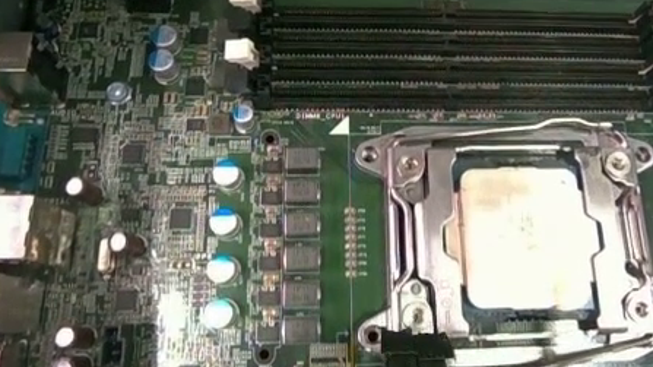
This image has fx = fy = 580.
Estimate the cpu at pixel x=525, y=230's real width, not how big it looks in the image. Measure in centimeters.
Approx. 5.0 cm

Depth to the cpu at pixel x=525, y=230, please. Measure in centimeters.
Approx. 18.2 cm

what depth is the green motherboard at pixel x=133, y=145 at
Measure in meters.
Approx. 0.188 m

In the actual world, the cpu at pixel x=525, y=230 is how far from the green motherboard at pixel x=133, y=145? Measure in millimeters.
Approx. 129 mm

